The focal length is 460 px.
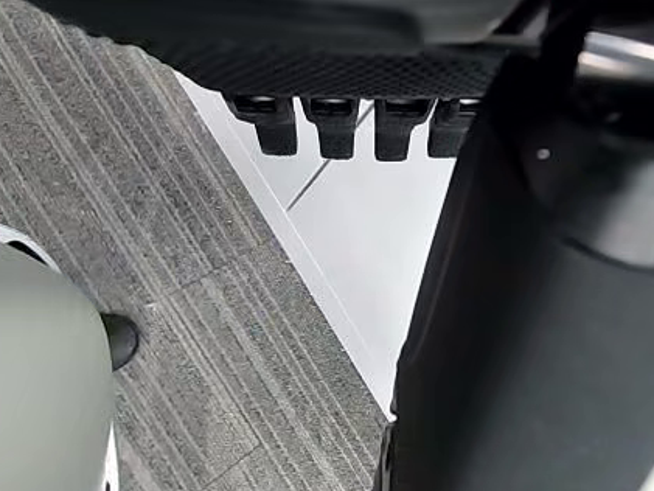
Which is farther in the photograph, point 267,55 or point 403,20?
point 267,55

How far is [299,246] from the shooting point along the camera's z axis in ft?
1.879

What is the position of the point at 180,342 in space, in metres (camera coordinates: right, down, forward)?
(-0.180, 0.119, 0.597)

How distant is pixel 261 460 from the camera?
0.599m

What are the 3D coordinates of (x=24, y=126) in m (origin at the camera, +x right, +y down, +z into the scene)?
(-0.363, -0.145, 0.591)

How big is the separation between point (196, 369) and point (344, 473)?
0.238 m

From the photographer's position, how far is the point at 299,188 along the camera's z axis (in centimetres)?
47.0

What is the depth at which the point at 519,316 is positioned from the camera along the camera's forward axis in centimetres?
4.6

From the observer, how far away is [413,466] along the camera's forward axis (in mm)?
63

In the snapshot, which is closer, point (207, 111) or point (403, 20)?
point (403, 20)

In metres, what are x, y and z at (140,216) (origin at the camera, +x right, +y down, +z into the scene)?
(-0.234, -0.038, 0.610)

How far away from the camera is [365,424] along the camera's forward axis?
639 millimetres

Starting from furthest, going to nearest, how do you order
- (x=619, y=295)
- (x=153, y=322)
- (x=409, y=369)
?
(x=153, y=322) > (x=409, y=369) > (x=619, y=295)

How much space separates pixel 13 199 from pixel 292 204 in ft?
1.093

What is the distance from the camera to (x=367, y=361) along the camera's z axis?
0.570m

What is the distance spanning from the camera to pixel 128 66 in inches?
25.08

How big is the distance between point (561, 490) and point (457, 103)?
0.078m

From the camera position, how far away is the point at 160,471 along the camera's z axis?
56.9 centimetres

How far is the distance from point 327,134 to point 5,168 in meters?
0.589

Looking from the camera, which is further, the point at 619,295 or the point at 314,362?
the point at 314,362

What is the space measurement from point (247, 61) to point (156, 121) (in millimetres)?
617

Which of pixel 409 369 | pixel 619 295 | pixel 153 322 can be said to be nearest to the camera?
pixel 619 295

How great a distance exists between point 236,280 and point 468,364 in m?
0.592
